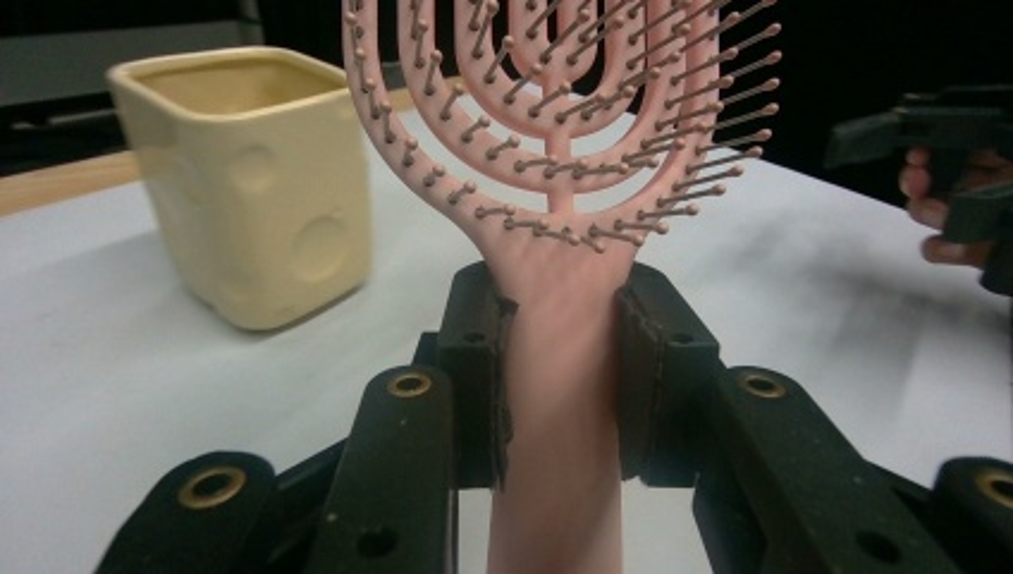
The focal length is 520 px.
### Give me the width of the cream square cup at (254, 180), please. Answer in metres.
0.101 m

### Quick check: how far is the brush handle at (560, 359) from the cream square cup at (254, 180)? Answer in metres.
0.164 m

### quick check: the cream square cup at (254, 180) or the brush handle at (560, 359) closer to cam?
the brush handle

